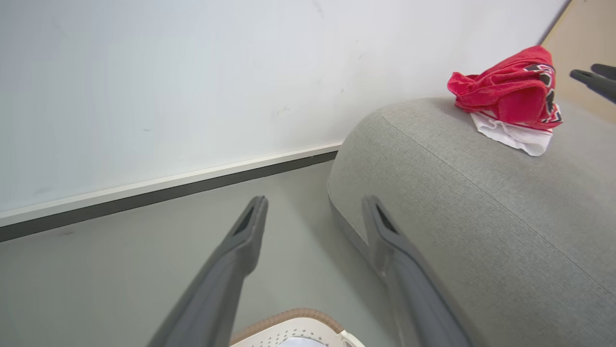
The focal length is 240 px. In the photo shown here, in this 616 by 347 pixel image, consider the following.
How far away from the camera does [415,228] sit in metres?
0.38

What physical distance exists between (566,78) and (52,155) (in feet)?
6.25

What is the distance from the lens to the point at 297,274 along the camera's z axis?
52.4 cm

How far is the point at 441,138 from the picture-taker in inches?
14.84

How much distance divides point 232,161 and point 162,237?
24.5 cm

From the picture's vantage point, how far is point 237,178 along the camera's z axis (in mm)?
672

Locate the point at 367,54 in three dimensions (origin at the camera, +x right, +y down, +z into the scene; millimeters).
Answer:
(161, -353, 632)

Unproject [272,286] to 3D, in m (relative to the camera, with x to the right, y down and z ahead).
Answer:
(-0.075, 0.218, 0.494)

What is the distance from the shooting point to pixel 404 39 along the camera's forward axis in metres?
0.67

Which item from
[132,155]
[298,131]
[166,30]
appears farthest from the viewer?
[298,131]

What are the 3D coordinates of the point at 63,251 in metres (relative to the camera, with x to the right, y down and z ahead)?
(-0.494, 0.137, 0.449)

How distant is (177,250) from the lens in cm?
50.6

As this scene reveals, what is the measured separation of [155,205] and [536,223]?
28.57 inches

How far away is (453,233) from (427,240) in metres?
0.04

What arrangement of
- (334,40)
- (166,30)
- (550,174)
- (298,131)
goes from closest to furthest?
(550,174), (166,30), (334,40), (298,131)

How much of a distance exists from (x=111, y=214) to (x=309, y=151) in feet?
1.79

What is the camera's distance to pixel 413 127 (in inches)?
15.75

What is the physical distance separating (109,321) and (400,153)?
0.58m

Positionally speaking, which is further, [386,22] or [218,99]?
[386,22]

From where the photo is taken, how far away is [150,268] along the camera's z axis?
46.7 cm

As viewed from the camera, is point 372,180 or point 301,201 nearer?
point 372,180

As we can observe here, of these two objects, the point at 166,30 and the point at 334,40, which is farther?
the point at 334,40

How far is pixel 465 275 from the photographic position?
1.071 feet
